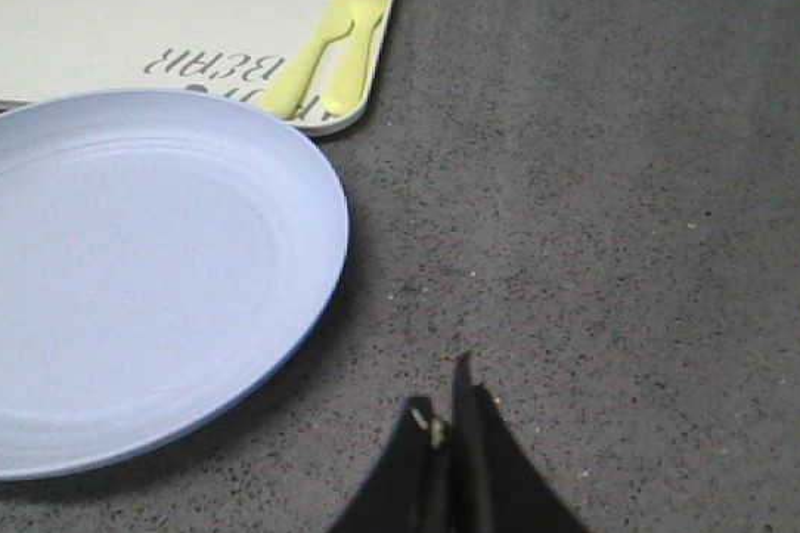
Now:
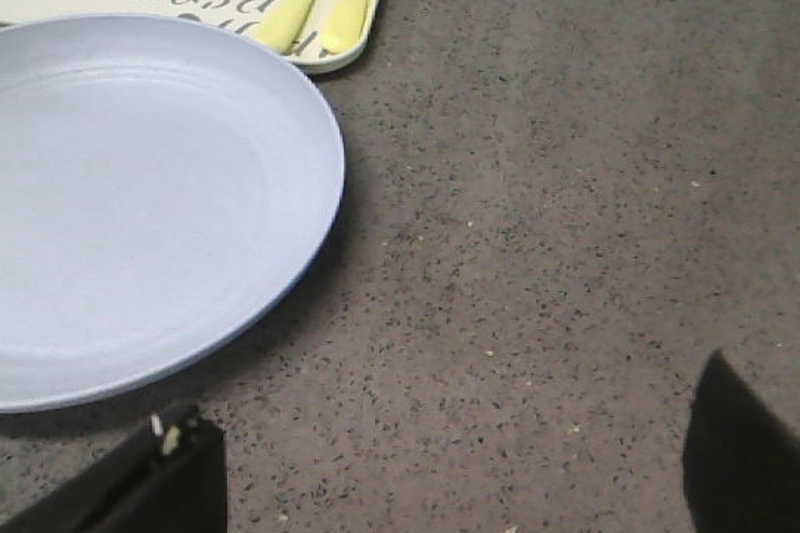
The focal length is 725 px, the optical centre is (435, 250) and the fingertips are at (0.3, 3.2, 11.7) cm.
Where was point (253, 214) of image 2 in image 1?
[261, 275]
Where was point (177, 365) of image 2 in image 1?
[191, 426]
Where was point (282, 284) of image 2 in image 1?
[291, 342]
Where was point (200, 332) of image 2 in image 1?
[212, 393]
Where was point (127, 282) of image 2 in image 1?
[141, 346]
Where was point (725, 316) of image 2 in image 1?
[727, 355]
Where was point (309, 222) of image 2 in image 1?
[315, 281]
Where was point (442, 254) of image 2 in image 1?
[446, 305]
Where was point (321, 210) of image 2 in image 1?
[327, 269]
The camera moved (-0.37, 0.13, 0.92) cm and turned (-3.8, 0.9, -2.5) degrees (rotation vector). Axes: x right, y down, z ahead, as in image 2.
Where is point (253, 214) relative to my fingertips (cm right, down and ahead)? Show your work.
Same point in image 1: (261, 275)
Lens distortion: small
Without the rotation = (261, 275) rotated by (3.8, -0.9, 2.5) degrees = (249, 219)
Shift in y = 219 - 214 = 5 px, too small to triangulate
Depth by eye ≈ 33.3 cm
Right of the camera = (x - centre x) · depth / focal length = (253 - 435) · 33.3 / 725 = -8.4 cm
Down from the camera = (y - centre y) · depth / focal length = (214 - 250) · 33.3 / 725 = -1.7 cm
Offset = (right, down, depth) - fingertips = (-8.4, -1.7, 33.3) - (0.3, 3.2, 11.7) = (-8.7, -4.9, 21.6) cm
Between the fingers? no
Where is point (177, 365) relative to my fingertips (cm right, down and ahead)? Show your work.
Same point in image 1: (191, 426)
Lens distortion: small
Without the rotation = (191, 426) rotated by (3.8, -0.9, 2.5) degrees = (175, 366)
Shift in x = 175 - 177 = -2 px, too small to triangulate
Depth by eye ≈ 25.8 cm
Right of the camera = (x - centre x) · depth / focal length = (177 - 435) · 25.8 / 725 = -9.2 cm
Down from the camera = (y - centre y) · depth / focal length = (365 - 250) · 25.8 / 725 = 4.1 cm
Offset = (right, down, depth) - fingertips = (-9.2, 4.1, 25.8) - (0.3, 3.2, 11.7) = (-9.5, 0.9, 14.1) cm
Between the fingers? no
